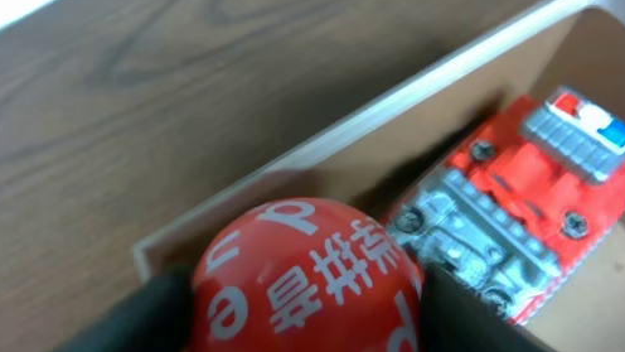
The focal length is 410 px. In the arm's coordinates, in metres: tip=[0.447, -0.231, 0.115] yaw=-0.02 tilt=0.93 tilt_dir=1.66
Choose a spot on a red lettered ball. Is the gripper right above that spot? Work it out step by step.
Red lettered ball: pixel (308, 276)
Where the gripper would land: (293, 285)
Error right in the picture ≈ 0.006 m
Error up in the picture ≈ -0.001 m
Picture right, in the arm's axes = (cos(yaw), sin(yaw)) = (cos(-0.02), sin(-0.02)) = (1.000, -0.020)
Picture up, in the arm's axes = (-sin(yaw), cos(yaw)) = (0.020, 1.000)
Move = error right · picture right + error up · picture up = 0.006 · (1.000, -0.020) + (-0.001) · (0.020, 1.000) = (0.006, -0.001) m
Target = tip + move = (0.447, -0.231) + (0.006, -0.001) = (0.453, -0.232) m
Length of the move = √(0.006² + (-0.001)²) = 0.006 m
Lined up (within 0.02 m)? 0.006 < 0.02, so yes
